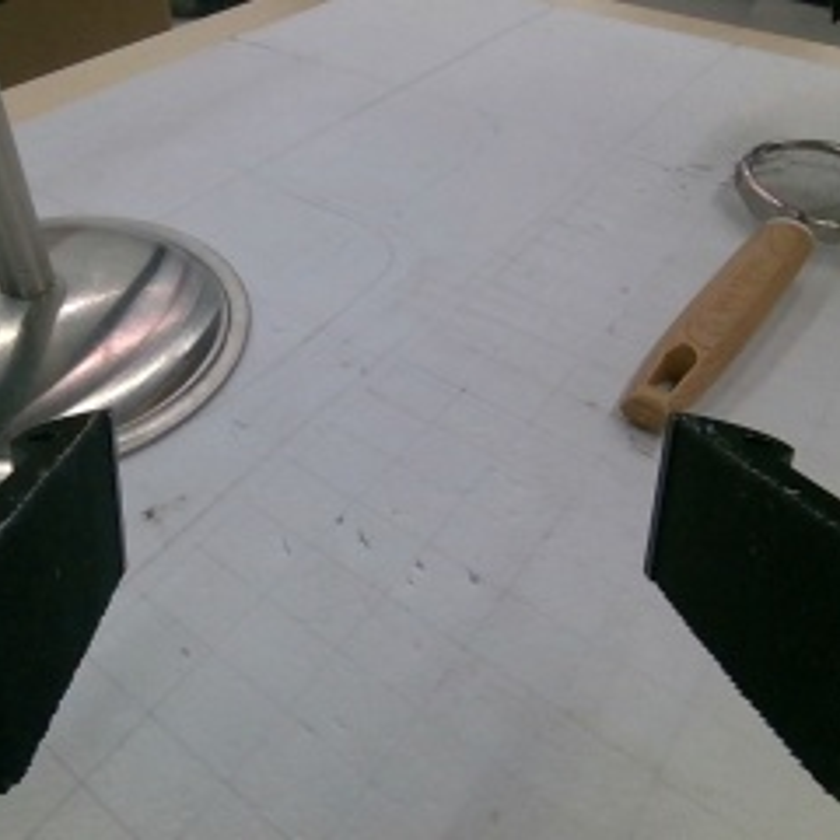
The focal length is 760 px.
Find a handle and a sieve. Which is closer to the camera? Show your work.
Handle: pixel (691, 358), depth ≈ 24.3 cm
Sieve: pixel (827, 197), depth ≈ 34.4 cm
Comparison: 24.3 < 34.4
Answer: handle
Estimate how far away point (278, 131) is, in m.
0.390
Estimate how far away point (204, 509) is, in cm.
21.5
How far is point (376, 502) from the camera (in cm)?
21.7
